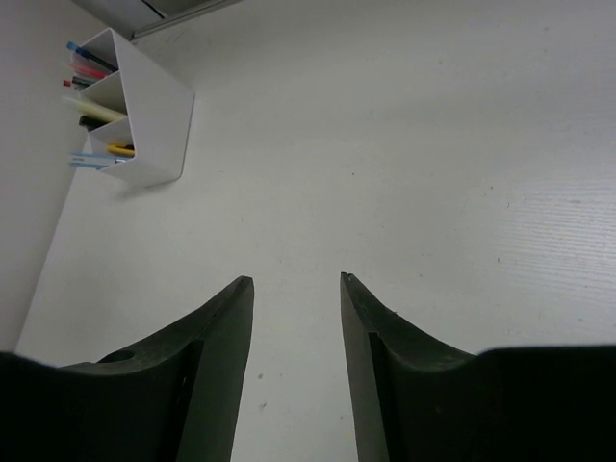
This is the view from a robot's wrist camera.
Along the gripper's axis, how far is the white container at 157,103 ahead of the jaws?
36.5 centimeters
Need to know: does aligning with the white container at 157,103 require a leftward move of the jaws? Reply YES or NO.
YES
